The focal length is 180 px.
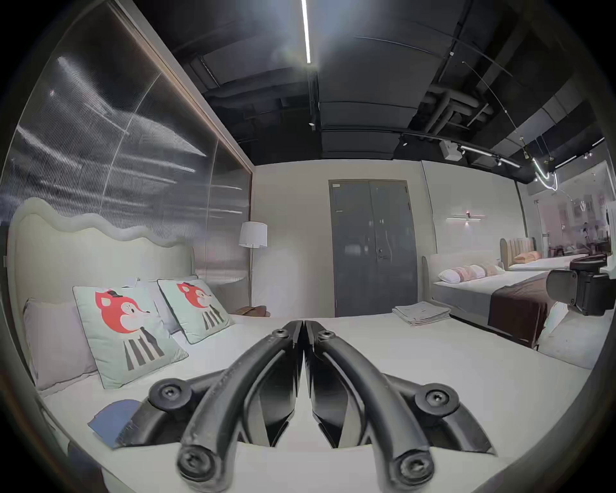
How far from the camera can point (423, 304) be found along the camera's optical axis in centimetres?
113.3

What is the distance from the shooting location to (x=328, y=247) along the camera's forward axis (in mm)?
2882

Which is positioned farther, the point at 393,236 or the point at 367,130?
the point at 393,236

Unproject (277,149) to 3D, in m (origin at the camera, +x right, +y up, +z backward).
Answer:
(-0.603, 1.861, -3.165)

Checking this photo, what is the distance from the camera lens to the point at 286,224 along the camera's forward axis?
117.15 inches

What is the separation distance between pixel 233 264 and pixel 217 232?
55.1 centimetres

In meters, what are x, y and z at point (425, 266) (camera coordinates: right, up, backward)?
(1.916, -0.338, -2.585)

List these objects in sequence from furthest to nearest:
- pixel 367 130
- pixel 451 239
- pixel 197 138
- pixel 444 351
pixel 451 239
pixel 367 130
pixel 197 138
pixel 444 351

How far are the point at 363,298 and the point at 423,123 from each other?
3.60m

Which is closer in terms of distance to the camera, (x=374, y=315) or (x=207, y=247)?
(x=374, y=315)

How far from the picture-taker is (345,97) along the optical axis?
165.7cm

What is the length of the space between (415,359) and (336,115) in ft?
8.50

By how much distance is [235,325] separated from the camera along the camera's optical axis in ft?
3.50

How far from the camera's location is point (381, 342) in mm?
745

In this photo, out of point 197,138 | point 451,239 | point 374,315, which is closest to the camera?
point 374,315

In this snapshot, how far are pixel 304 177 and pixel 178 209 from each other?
2215mm

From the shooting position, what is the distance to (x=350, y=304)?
2.76 meters

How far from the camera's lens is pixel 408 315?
3.238 feet

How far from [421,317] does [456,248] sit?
274.4cm

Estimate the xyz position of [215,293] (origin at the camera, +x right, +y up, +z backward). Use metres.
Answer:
(-1.062, -0.542, -1.859)

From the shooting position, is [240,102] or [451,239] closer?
[240,102]

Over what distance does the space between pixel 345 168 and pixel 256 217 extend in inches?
70.36

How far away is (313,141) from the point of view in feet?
10.23
